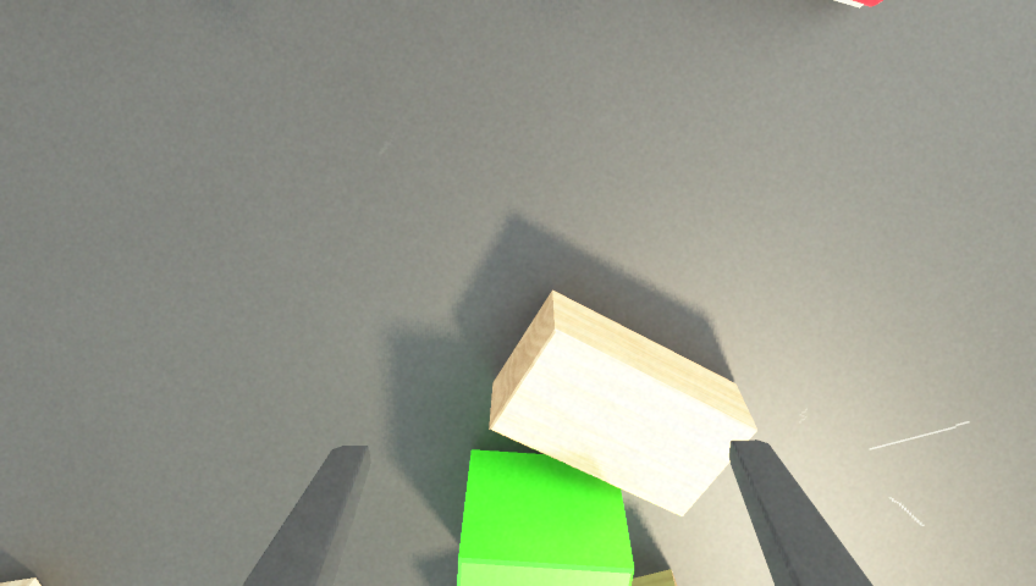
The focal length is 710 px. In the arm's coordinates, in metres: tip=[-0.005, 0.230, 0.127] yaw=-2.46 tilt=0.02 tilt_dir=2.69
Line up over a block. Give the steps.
Block: at (617, 405)
Spot straight below the gripper: (542, 286)
Offset right in the image: about 0.020 m
Offset up in the image: about -0.025 m
Image right, in the arm's axes = (cos(yaw), sin(yaw)) = (cos(-2.46), sin(-2.46)) = (-0.777, -0.630)
Image up, in the arm's axes = (-sin(yaw), cos(yaw)) = (0.630, -0.777)
Move = offset right * image right + offset up * image up = 0.020 * (-0.777, -0.630) + (-0.025) * (0.630, -0.777) = (-0.031, 0.007) m
Goal = tip + move = (-0.005, 0.230) + (-0.031, 0.007) = (-0.036, 0.237) m
Distance to move = sqrt((-0.031)^2 + 0.007^2) = 0.032 m
Lined up before the move (within 0.02 m)? 0.032 >= 0.02, so no
